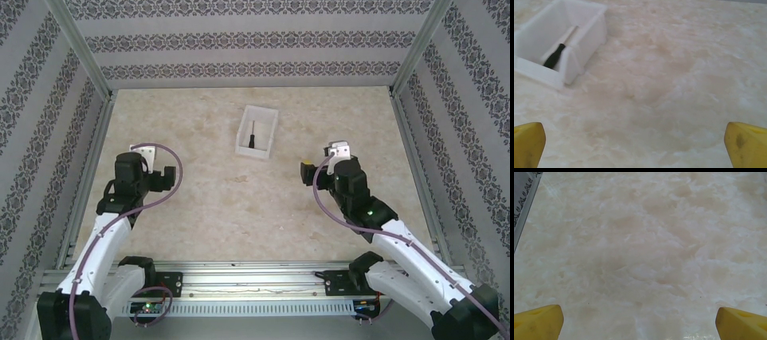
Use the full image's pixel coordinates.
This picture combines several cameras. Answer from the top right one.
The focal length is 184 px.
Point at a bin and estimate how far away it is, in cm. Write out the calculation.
Location: (585, 49)
Endpoints: (530, 77), (585, 1)
Size in the image = sqrt((585 - 530)**2 + (77 - 1)**2) = 94 px
Physical size ~ 18.5 cm
Depth = focal length * physical size / size in the image = 184 * 18.5 / 94 = 36.2 cm
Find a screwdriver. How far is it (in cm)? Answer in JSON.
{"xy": [557, 54], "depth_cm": 37.3}
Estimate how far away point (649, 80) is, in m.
0.346
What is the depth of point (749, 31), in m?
0.429
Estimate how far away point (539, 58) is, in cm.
38.3
